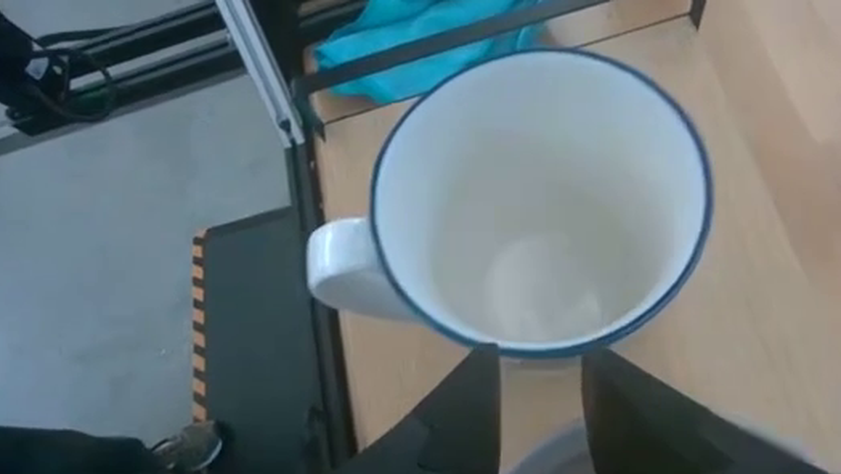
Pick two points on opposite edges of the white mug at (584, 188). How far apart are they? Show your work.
Actual size ≈ 8.3 cm
Endpoints: (384, 263), (700, 145)
Size in the image = sqrt((700 - 384)^2 + (263 - 145)^2) = 337 px
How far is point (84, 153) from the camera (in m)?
1.540
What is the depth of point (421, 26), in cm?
43.3
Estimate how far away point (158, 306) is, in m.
1.347
